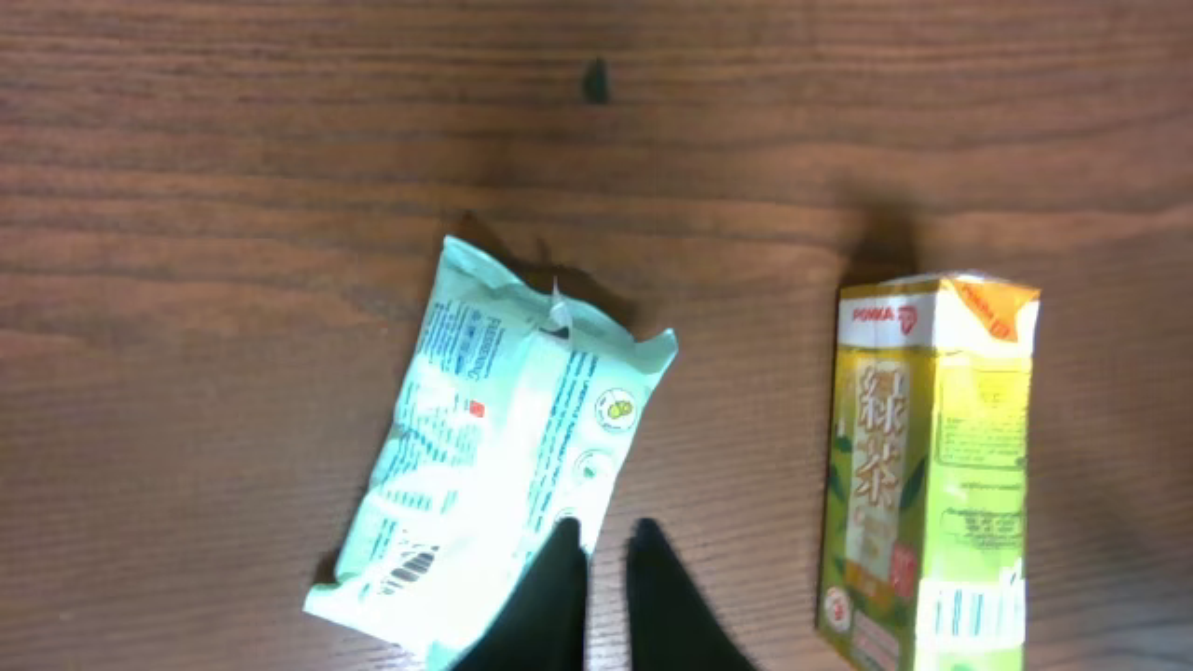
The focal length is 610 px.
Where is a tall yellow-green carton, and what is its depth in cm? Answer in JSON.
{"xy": [921, 612], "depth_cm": 17.3}
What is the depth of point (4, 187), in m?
0.19
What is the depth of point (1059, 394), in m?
0.25
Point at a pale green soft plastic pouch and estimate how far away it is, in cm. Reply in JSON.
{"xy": [532, 375], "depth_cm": 18.4}
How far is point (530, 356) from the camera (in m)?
0.18
